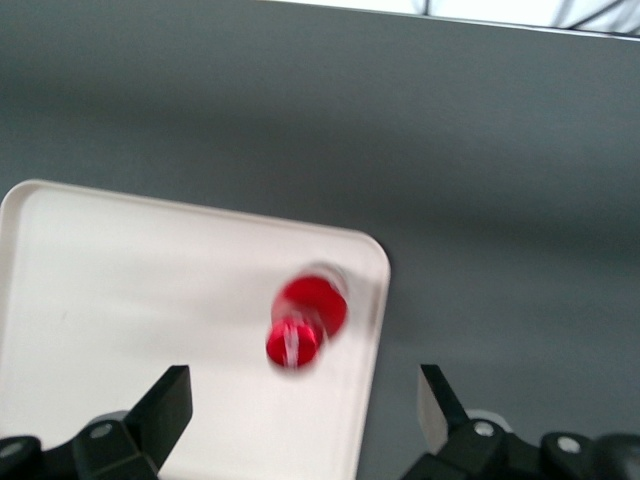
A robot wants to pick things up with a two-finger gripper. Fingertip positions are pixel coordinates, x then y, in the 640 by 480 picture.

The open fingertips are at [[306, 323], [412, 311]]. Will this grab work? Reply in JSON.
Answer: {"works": false, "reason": "finger_hits_object"}

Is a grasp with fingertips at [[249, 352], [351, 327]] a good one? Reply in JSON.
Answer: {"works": true}

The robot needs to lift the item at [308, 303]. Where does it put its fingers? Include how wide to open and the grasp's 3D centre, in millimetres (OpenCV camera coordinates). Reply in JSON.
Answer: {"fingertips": [[241, 334], [355, 328]], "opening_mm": 82, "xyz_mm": [-19, 65, 277]}

